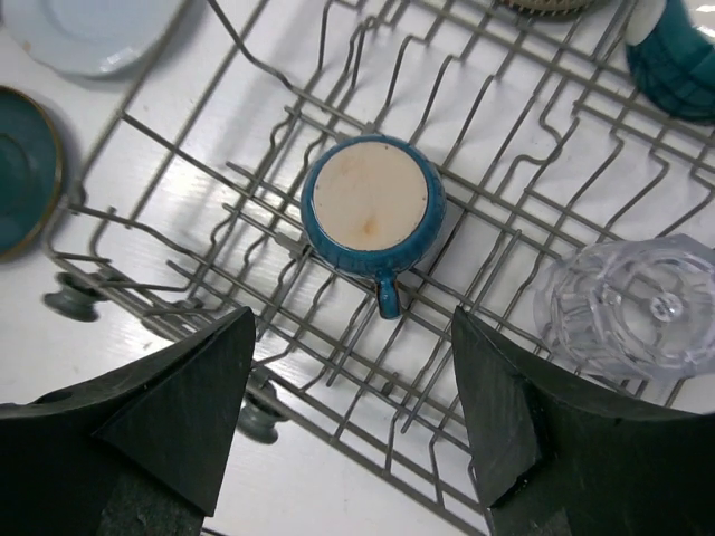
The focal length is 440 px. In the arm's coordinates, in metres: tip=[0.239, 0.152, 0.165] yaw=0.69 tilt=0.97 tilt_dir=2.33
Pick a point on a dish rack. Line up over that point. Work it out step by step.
Dish rack: at (556, 161)
Spot straight below the gripper: (380, 313)
Gap right in the image ≈ 0.119 m
Gap up in the image ≈ 0.104 m
Image right, in the arm's axes = (cos(yaw), sin(yaw)) = (cos(0.69), sin(0.69)) = (0.771, 0.637)
Image up, in the arm's axes = (-sin(yaw), cos(yaw)) = (-0.637, 0.771)
Move = gap right × image right + gap up × image up = 0.119 × (0.771, 0.637) + 0.104 × (-0.637, 0.771) = (0.026, 0.156) m
Target = tip + move = (0.239, 0.152) + (0.026, 0.156) = (0.265, 0.308) m
Length of the move = √(0.026² + 0.156²) = 0.158 m
Already lined up (within 0.02 m)? 0.158 ≥ 0.02, so no
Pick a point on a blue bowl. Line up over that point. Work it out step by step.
Blue bowl: at (373, 192)
Spot straight below the gripper: (380, 313)
Gap right in the image ≈ -0.001 m
Gap up in the image ≈ 0.066 m
Image right, in the arm's axes = (cos(yaw), sin(yaw)) = (cos(0.69), sin(0.69)) = (0.771, 0.637)
Image up, in the arm's axes = (-sin(yaw), cos(yaw)) = (-0.637, 0.771)
Move = gap right × image right + gap up × image up = -0.001 × (0.771, 0.637) + 0.066 × (-0.637, 0.771) = (-0.043, 0.050) m
Target = tip + move = (0.239, 0.152) + (-0.043, 0.050) = (0.196, 0.202) m
Length of the move = √((-0.043)² + 0.050²) = 0.066 m
Already lined up (within 0.02 m)? 0.066 ≥ 0.02, so no
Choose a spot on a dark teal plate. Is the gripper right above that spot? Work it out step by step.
Dark teal plate: at (30, 150)
Spot straight below the gripper: (380, 313)
Gap right in the image ≈ -0.272 m
Gap up in the image ≈ 0.122 m
Image right, in the arm's axes = (cos(yaw), sin(yaw)) = (cos(0.69), sin(0.69)) = (0.771, 0.637)
Image up, in the arm's axes = (-sin(yaw), cos(yaw)) = (-0.637, 0.771)
Move = gap right × image right + gap up × image up = -0.272 × (0.771, 0.637) + 0.122 × (-0.637, 0.771) = (-0.287, -0.079) m
Target = tip + move = (0.239, 0.152) + (-0.287, -0.079) = (-0.048, 0.073) m
Length of the move = √((-0.287)² + (-0.079)²) = 0.298 m
Lined up (within 0.02 m)? 0.298 ≥ 0.02, so no
